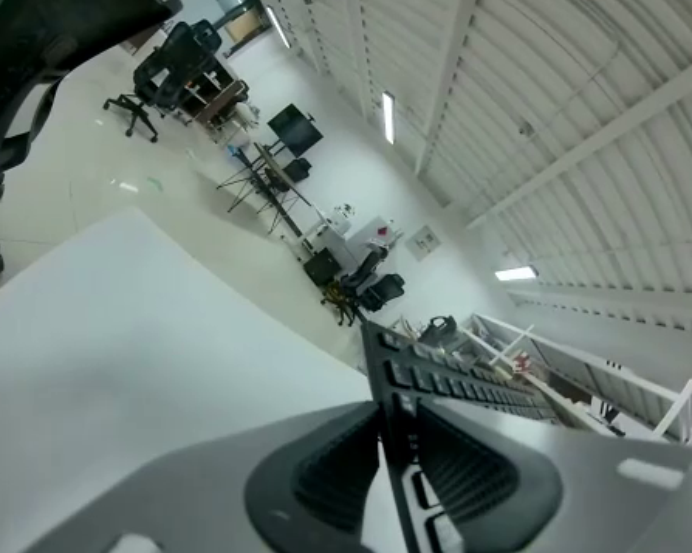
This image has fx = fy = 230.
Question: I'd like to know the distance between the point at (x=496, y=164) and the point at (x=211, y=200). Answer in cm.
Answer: about 331.2 centimeters

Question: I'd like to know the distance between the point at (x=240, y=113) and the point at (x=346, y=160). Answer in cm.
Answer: about 221.2 centimeters

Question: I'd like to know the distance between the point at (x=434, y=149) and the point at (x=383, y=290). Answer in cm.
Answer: about 253.5 centimeters

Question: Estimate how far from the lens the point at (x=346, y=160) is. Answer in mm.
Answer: about 4454 millimeters

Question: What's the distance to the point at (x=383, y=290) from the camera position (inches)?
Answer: about 154.9 inches

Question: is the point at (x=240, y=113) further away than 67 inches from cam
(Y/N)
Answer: Y

